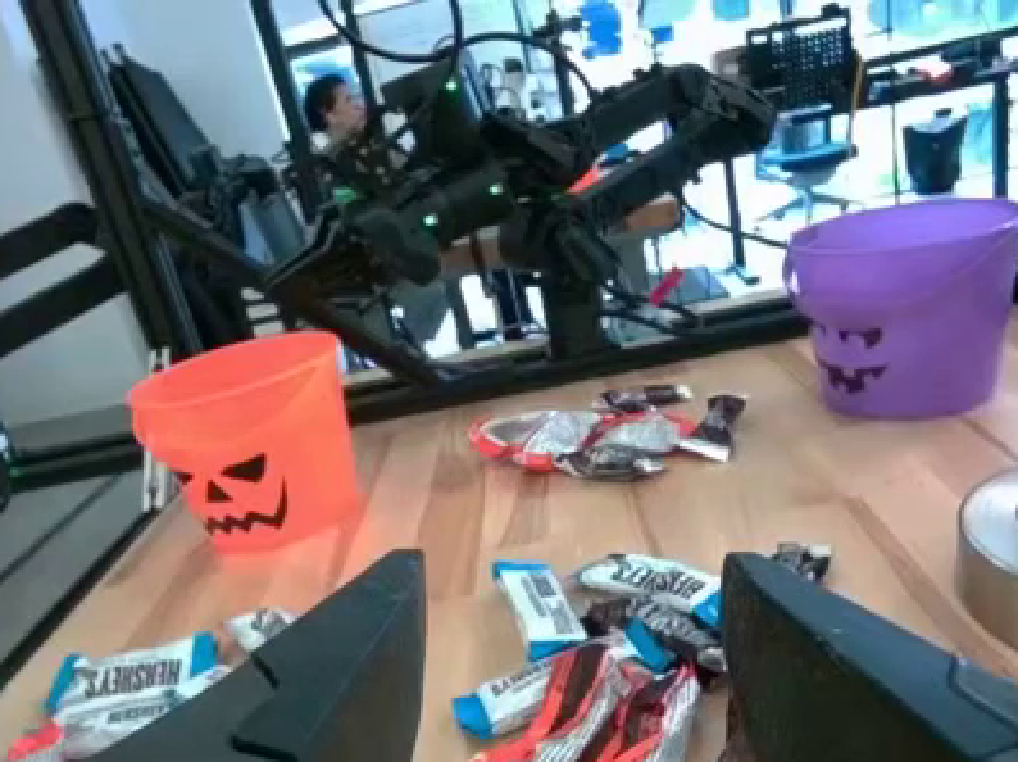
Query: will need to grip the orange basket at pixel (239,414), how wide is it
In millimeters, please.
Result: Around 121 mm, I'd say.
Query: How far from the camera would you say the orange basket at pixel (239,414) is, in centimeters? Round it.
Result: I'd say 52 cm.
